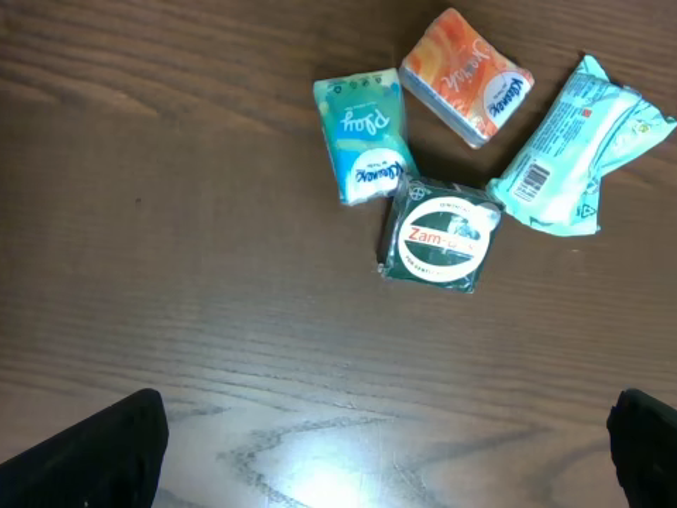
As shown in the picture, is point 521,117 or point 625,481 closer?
point 625,481

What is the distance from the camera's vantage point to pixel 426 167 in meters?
0.31

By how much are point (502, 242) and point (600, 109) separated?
10.5 cm

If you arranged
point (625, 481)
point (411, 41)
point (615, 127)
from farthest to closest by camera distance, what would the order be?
point (411, 41) → point (615, 127) → point (625, 481)

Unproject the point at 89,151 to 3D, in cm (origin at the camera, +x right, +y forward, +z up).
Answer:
(-15.5, 30.4, 6.4)

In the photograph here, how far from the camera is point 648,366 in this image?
31.3 cm

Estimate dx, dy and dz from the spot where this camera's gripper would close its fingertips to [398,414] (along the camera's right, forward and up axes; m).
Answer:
(0.032, 0.214, -0.075)

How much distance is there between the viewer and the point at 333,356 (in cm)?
30.7

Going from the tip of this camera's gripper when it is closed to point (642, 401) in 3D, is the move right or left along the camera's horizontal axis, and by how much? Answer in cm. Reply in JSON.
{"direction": "right", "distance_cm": 4.7}

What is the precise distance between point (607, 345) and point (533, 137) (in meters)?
0.16

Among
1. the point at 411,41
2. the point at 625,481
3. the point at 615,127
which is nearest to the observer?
the point at 625,481

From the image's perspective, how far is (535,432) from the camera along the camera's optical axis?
1.020 feet

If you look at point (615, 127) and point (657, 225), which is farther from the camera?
point (657, 225)

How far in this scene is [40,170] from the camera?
11.93 inches

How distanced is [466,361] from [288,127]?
0.652 ft

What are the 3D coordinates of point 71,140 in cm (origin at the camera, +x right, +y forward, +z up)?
(-16.6, 30.3, 7.1)

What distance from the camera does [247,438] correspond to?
30.6 centimetres

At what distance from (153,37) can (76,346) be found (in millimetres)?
202

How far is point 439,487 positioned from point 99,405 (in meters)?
0.23

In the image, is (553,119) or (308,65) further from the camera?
(308,65)

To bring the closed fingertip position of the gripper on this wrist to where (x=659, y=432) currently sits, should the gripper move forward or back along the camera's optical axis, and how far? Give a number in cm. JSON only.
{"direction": "back", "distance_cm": 2.4}

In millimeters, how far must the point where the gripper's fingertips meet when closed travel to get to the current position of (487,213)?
198

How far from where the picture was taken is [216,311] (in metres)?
0.31

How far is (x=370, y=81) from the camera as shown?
0.902 feet

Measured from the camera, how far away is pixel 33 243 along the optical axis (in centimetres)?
30.3

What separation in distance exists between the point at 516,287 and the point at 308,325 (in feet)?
0.48

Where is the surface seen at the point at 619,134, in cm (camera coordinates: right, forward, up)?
(17.9, 27.4, 7.6)
